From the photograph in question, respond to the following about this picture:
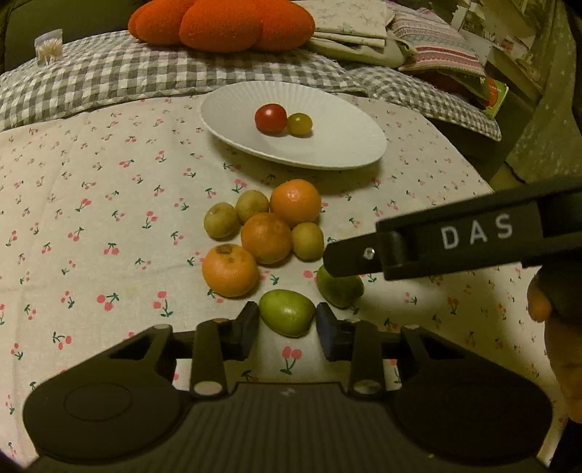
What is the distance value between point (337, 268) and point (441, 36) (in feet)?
2.700

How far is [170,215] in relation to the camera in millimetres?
205

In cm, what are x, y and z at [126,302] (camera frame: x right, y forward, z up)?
(-10.9, 15.6, -3.9)

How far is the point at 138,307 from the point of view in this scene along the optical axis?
0.512 feet

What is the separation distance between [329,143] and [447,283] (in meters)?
0.207

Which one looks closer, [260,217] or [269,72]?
[260,217]

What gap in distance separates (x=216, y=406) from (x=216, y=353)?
0.027 m

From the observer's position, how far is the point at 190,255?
0.187 meters

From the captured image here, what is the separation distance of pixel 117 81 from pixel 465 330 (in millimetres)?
525

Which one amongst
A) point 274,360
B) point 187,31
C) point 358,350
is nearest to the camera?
point 358,350

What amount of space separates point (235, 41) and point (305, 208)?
1.062 feet

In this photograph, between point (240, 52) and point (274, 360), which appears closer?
point (274, 360)

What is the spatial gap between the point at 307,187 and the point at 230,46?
12.16 inches

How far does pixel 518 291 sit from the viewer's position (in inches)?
9.08

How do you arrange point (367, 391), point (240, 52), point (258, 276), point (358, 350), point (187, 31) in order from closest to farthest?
point (367, 391)
point (358, 350)
point (258, 276)
point (187, 31)
point (240, 52)

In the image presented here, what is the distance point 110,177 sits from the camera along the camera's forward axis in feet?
0.729

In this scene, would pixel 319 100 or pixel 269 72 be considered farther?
pixel 269 72

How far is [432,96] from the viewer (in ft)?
1.715

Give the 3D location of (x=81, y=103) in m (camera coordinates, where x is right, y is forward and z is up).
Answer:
(-0.308, 0.275, 0.210)

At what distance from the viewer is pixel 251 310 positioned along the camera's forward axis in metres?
0.136

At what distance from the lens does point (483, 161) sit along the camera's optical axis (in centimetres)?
74.2

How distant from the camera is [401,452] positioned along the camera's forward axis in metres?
0.038

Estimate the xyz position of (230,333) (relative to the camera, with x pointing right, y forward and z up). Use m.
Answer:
(-0.024, 0.108, -0.037)
